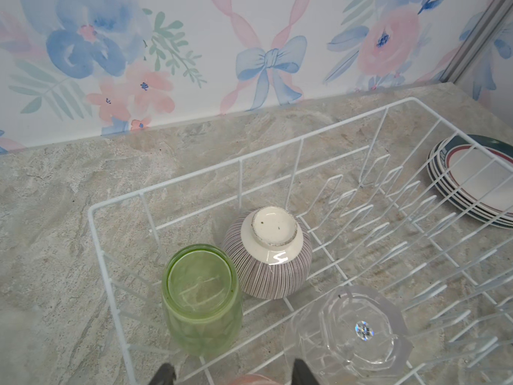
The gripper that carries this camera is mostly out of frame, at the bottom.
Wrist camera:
- How far must the end effector move forward until its tips are level with the striped ribbed bowl at (268,247) (millimetres)?
- approximately 161 millimetres
- Which way is the striped ribbed bowl at (268,247) from the gripper, left or right?
- right
